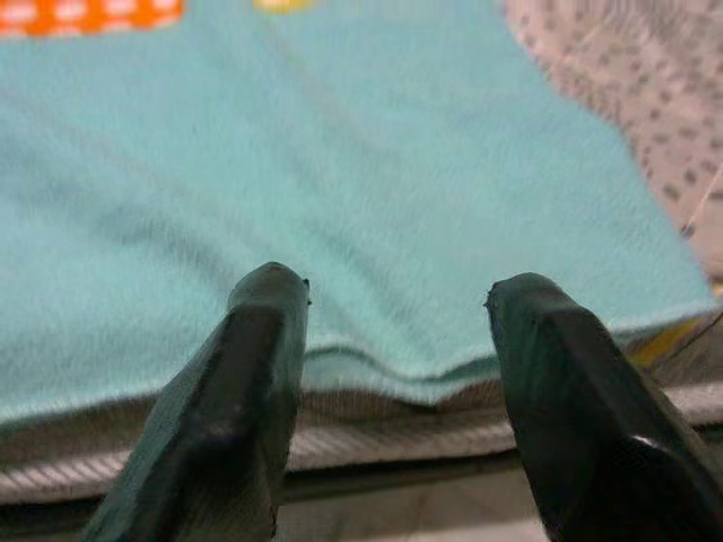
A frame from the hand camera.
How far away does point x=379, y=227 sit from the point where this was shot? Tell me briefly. Somewhere near 18.0 centimetres.
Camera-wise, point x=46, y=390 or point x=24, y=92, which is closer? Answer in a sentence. Point x=46, y=390 is nearer.
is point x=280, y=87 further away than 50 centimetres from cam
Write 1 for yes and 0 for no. 0
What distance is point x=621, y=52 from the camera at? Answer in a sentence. Point x=621, y=52 sits about 25.4 centimetres away.
